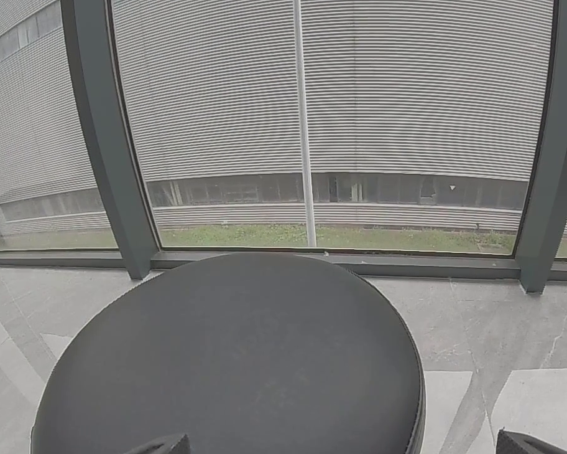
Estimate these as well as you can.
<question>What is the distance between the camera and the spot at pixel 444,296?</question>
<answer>92.6 cm or so.</answer>
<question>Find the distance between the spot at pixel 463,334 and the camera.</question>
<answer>I'd estimate 76.5 cm.</answer>
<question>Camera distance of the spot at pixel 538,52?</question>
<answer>Around 70.9 cm.</answer>
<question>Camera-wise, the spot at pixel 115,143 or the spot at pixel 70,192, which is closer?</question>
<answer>The closer one is the spot at pixel 115,143.</answer>
